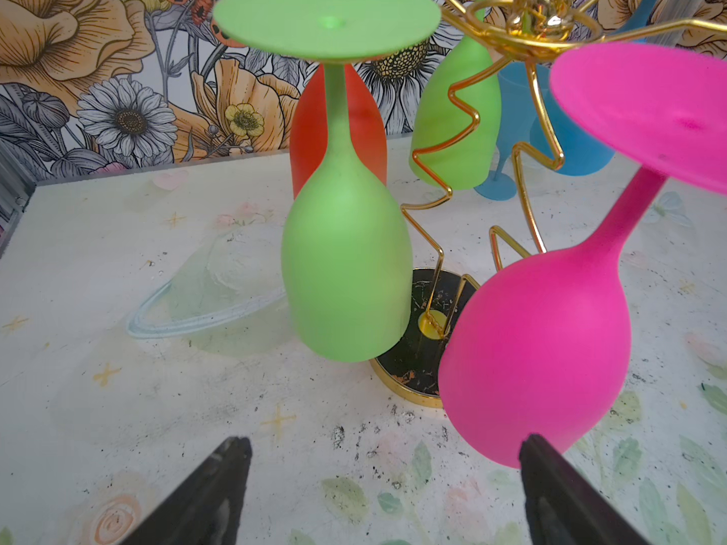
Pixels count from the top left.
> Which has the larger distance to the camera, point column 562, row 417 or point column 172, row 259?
Point column 172, row 259.
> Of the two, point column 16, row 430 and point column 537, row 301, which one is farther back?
Looks like point column 16, row 430.
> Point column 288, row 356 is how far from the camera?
Looks like 14.8 in.
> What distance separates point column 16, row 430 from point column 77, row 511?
Roughly 4.1 in.
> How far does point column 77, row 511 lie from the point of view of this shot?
Roughly 11.7 in from the viewpoint.
